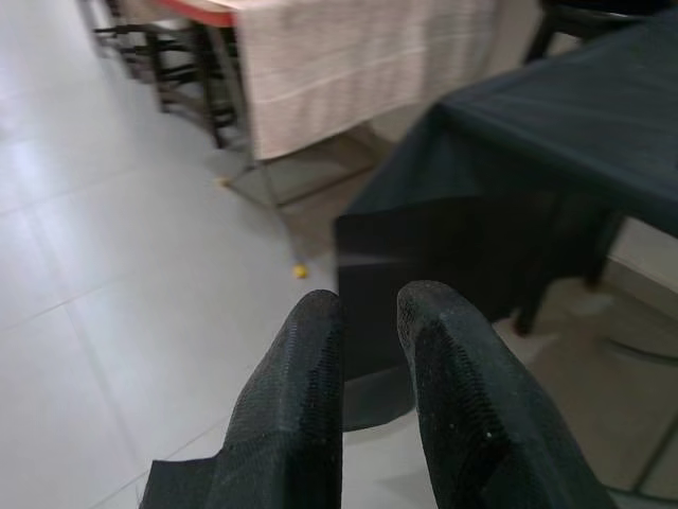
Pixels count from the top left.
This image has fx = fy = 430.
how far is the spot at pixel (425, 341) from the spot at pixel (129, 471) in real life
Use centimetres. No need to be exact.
89 centimetres
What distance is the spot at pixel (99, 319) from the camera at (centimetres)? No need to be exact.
100 centimetres
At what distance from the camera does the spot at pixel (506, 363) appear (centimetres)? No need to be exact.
7 centimetres
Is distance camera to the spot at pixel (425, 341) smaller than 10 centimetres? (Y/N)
Y
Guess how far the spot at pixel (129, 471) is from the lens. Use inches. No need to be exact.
31 inches
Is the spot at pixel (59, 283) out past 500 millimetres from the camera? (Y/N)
Y
